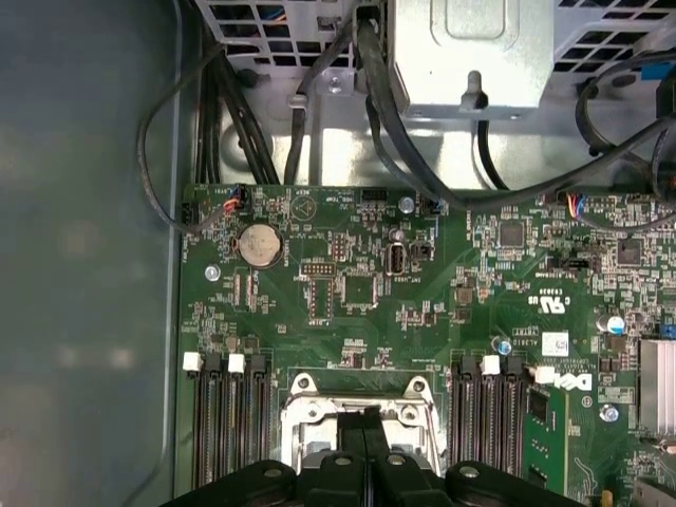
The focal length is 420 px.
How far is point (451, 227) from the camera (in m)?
0.206
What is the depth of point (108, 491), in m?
0.151
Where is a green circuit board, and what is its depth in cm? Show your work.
Location: (364, 289)
Edge pixels: (180, 338), (638, 349)
Apparent span = sqrt((638 - 180)^2 + (349 - 338)^2) = 458 px
Real span: about 22.5 cm
Distance = focal length * real span / apparent span = 420 * 22.5 / 458 = 20.6 cm
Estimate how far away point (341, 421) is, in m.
0.147
